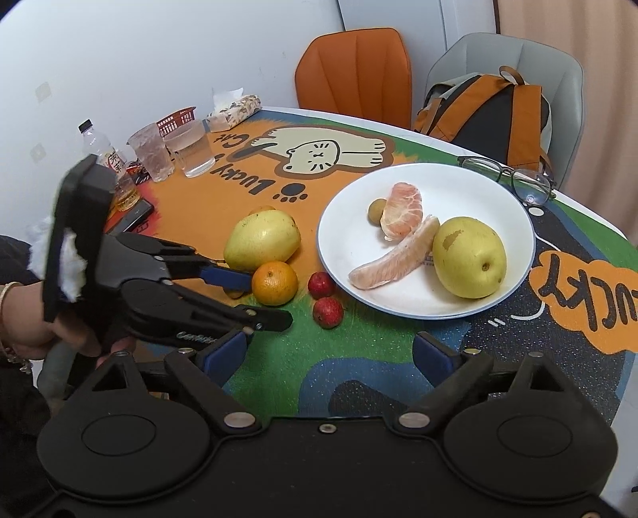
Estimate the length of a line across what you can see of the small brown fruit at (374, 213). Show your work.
Actual size ≈ 2.8 cm
Endpoints: (372, 223), (379, 198)
Size in pixels = √((379 − 372)² + (223 − 198)²) = 26 px
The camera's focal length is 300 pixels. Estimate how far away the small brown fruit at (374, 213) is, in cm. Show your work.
Depth = focal length × actual size / size in pixels = 300 × 2.8 / 26 = 32.3 cm
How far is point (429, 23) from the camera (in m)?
0.735
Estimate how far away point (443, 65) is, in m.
0.654
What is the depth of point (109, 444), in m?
0.037
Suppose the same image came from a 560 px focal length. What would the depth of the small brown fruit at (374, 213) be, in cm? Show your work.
Depth = focal length × actual size / size in pixels = 560 × 2.8 / 26 = 60.3 cm
